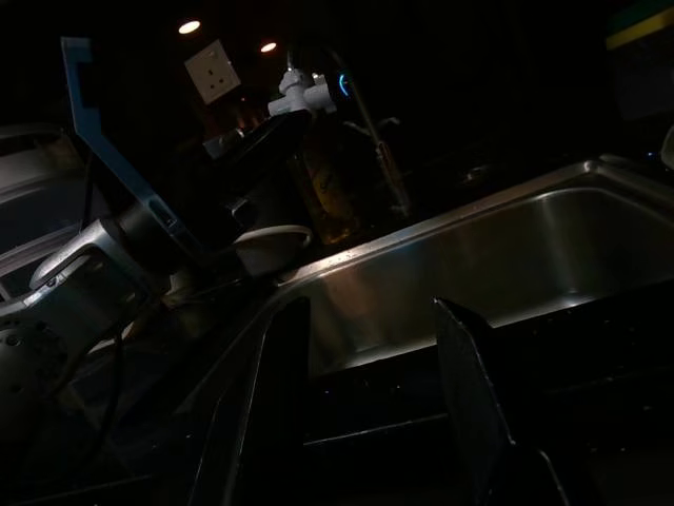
[request] The surface at (410, 322) is it farther from camera than the faucet seen at (317, 89)? Return a boolean.
[reply] true
[request] distance from camera to the surface at (563, 279)? Round it.
[reply] around 59 cm
[request] Depth comparison between the surface at (205, 458) and the surface at (372, 257): which is farther?
[reply] the surface at (372, 257)
[request] farther from camera: the surface at (132, 190) or the surface at (404, 242)?
[reply] the surface at (404, 242)
[request] Straight-line distance, the faucet seen at (317, 89) to the surface at (404, 242)? Round it.
[reply] around 27 cm
[request] What distance separates the surface at (566, 216) from the camera? Round it.
[reply] around 56 cm
[request] Not the pixel distance, the real one: how far is the surface at (566, 216) from the surface at (205, 458)? Round it.
[reply] around 59 cm
